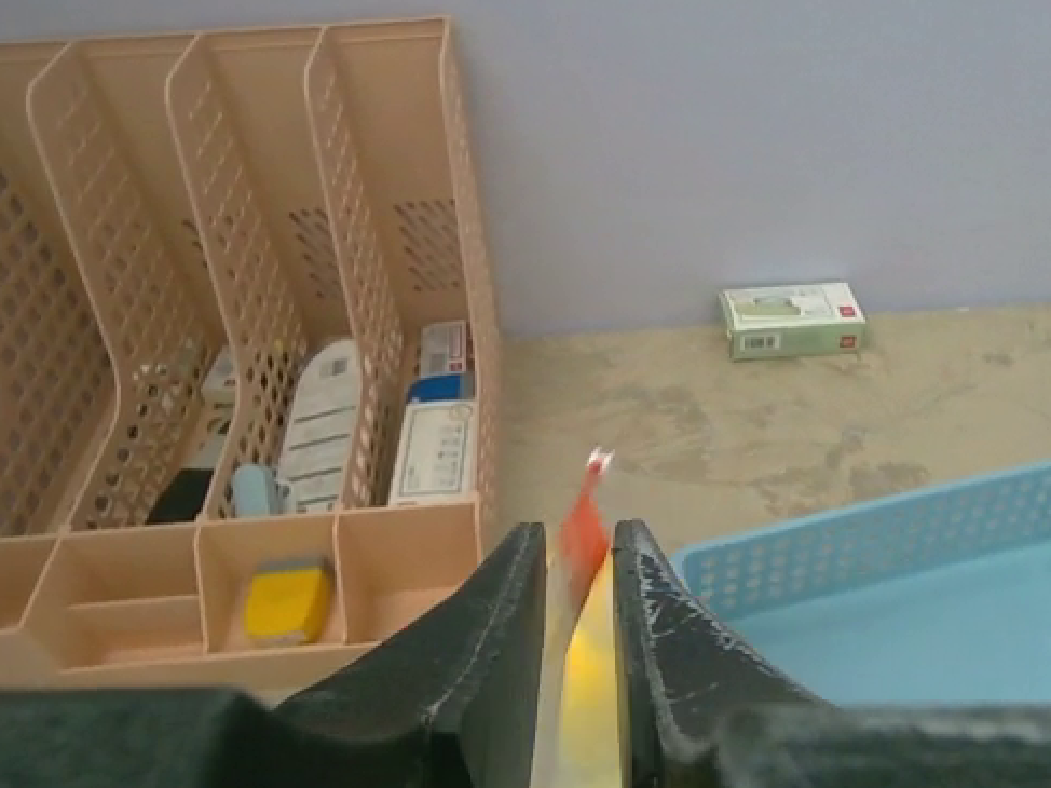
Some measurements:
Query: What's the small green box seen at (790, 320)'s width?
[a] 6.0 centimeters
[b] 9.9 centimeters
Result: [a] 6.0 centimeters
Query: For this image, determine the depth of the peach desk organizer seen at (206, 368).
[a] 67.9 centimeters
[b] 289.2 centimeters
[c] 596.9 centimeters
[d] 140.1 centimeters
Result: [a] 67.9 centimeters
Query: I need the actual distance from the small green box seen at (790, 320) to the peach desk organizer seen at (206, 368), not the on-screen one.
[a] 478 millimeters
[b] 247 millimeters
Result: [a] 478 millimeters
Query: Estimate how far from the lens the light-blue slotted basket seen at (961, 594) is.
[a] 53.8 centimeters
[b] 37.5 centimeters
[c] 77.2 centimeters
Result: [a] 53.8 centimeters
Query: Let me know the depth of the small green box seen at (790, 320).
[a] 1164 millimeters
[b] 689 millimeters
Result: [b] 689 millimeters
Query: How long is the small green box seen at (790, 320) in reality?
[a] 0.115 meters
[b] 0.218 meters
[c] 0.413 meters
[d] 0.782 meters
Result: [a] 0.115 meters
